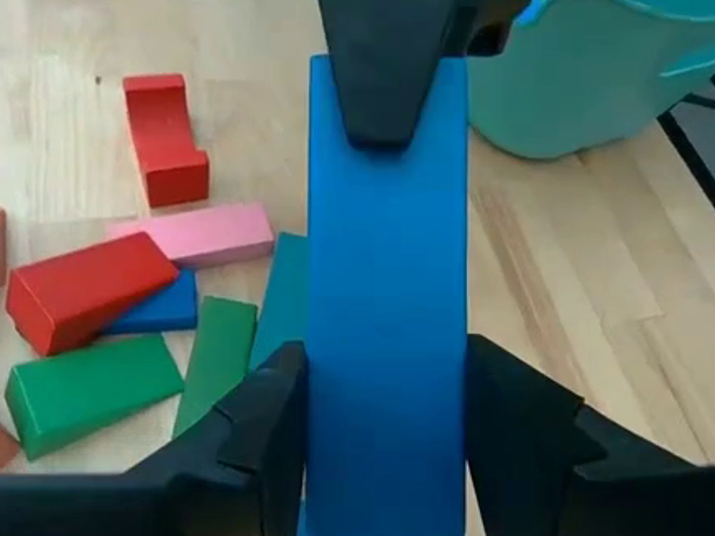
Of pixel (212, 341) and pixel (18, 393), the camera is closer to pixel (18, 393).
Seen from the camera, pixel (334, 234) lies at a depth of 98 millimeters.
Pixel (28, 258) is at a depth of 232 millimeters.
